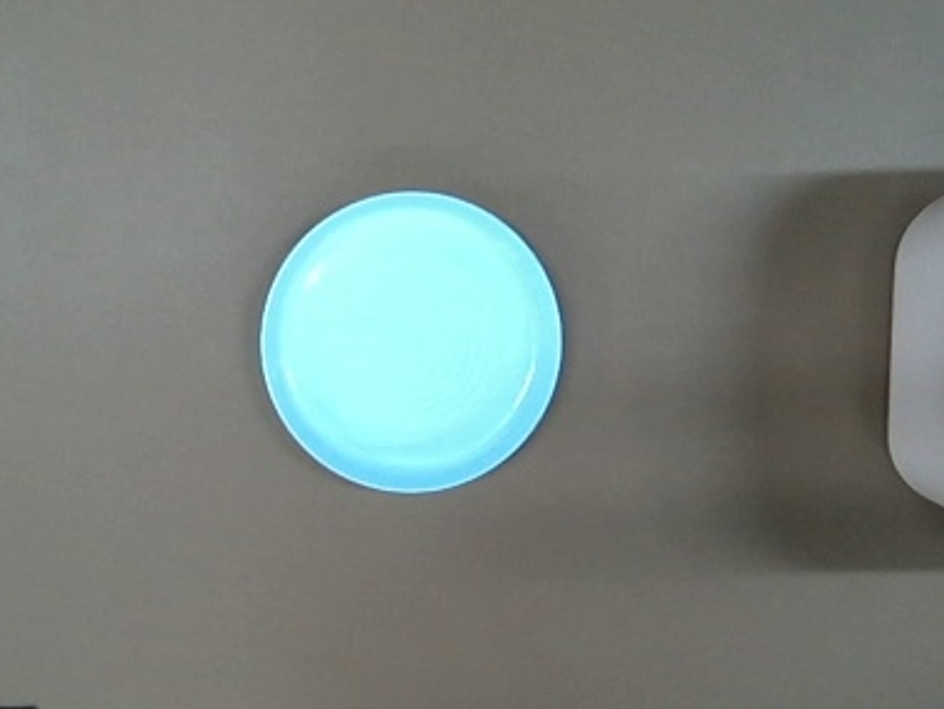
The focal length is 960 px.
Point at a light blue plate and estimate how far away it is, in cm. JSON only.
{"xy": [412, 335], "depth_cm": 60.0}
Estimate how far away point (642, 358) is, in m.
0.611
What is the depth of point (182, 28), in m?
0.585
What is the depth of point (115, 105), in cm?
59.1
